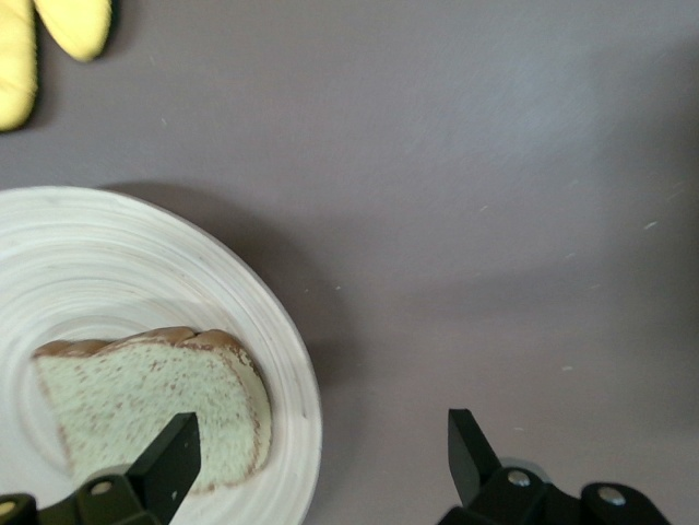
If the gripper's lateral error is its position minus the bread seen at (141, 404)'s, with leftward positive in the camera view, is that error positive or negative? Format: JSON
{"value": "negative"}
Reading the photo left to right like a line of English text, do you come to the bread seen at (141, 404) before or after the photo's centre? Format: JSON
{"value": "before"}
